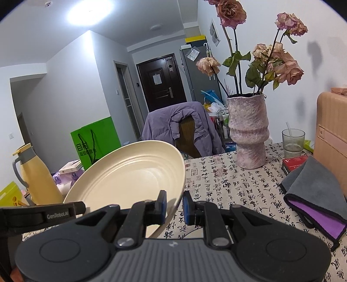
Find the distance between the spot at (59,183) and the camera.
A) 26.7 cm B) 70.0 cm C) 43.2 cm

B

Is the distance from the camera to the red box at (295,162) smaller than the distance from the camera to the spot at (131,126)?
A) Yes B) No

A

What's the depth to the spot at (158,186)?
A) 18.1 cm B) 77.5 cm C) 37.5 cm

A

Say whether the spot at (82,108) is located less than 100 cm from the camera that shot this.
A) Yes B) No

B

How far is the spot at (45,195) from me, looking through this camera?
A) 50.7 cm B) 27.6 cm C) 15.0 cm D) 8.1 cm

A

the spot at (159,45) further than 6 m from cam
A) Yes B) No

B

